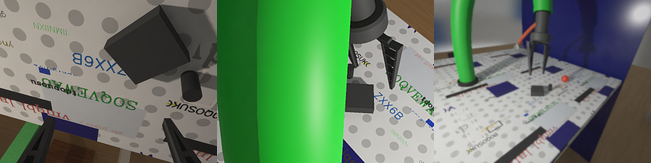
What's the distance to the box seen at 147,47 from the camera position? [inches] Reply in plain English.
The photo places the box seen at 147,47 at a depth of 6.8 inches.
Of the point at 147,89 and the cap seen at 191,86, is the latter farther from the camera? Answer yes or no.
No
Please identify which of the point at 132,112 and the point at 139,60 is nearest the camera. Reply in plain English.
Checking the point at 132,112 against the point at 139,60, the one with less depth is the point at 139,60.
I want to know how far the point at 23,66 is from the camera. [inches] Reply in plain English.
The point at 23,66 sits 10.5 inches from the camera.
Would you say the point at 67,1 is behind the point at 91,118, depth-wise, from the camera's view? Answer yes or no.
No
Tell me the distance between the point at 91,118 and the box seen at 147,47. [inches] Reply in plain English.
The direct distance between the point at 91,118 and the box seen at 147,47 works out to 7.4 inches.
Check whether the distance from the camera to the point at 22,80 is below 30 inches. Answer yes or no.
Yes
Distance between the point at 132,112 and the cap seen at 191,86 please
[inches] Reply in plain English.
Measured in 3D, the distance from the point at 132,112 to the cap seen at 191,86 is 4.5 inches.
